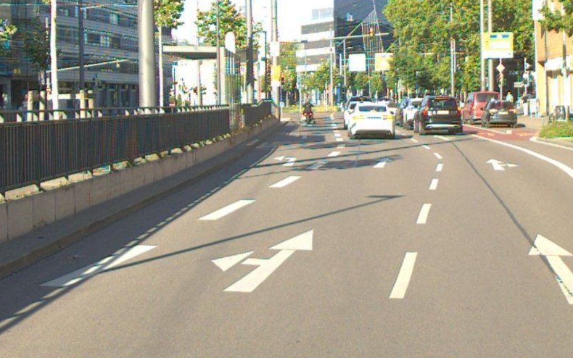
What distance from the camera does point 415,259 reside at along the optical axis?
12738 mm

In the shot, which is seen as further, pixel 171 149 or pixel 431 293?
pixel 171 149

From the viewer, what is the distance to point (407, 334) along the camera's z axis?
28.0 feet

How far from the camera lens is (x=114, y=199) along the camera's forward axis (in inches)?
704

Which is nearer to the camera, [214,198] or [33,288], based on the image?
[33,288]

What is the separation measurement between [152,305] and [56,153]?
587cm

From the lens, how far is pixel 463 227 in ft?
52.0

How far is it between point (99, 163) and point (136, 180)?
7.14 ft

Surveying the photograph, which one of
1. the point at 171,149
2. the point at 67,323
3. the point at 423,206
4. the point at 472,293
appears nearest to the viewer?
the point at 67,323

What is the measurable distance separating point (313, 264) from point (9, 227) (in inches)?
129

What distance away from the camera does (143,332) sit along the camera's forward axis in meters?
8.52

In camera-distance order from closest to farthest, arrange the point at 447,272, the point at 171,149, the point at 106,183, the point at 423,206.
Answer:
the point at 447,272
the point at 106,183
the point at 423,206
the point at 171,149

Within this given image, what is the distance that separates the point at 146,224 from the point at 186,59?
84.1 feet

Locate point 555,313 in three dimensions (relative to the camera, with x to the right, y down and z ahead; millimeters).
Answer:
(2189, 1037, 9572)

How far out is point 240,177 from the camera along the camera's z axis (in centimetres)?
2522

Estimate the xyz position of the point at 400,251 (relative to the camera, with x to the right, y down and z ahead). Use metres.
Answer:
(1.31, 0.78, 13.47)

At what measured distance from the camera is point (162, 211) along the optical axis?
58.3ft

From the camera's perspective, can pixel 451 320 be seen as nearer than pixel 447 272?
Yes

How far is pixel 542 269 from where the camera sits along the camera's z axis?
39.4 feet

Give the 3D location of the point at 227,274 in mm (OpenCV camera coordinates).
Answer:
(-574, 879, 11477)

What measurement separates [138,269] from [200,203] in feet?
23.9

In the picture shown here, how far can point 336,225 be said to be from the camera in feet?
52.6

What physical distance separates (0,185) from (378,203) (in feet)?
26.1
